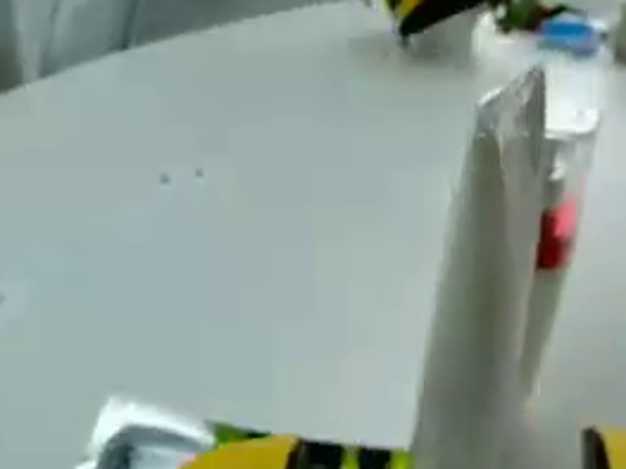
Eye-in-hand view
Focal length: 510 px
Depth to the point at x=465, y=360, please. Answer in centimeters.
12.0 cm, roughly.
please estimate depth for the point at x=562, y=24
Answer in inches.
Approximately 38.6 in.
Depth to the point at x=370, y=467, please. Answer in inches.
Somewhere near 8.6 in.
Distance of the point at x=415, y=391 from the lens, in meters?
The camera is 0.259 m from the point at x=415, y=391.
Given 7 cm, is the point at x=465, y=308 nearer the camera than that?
No.
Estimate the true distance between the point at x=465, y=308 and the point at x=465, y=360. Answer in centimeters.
Roughly 1.9 cm in a straight line.
